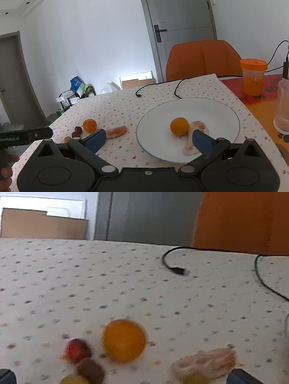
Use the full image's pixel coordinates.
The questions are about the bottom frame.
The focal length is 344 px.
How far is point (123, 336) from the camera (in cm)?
30.7
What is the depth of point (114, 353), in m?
0.309
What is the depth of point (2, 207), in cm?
163.3
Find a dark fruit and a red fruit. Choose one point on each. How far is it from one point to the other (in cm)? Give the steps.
Dark fruit: at (91, 372), depth ≈ 27.6 cm
Red fruit: at (77, 351), depth ≈ 29.8 cm
Gap in the image plane ≈ 2.0 cm
Depth gap = 29.8 - 27.6 = 2.2 cm
Distance = √(gap in the image plane² + depth gap²) = √(2.0² + 2.2²) = 3.0 cm
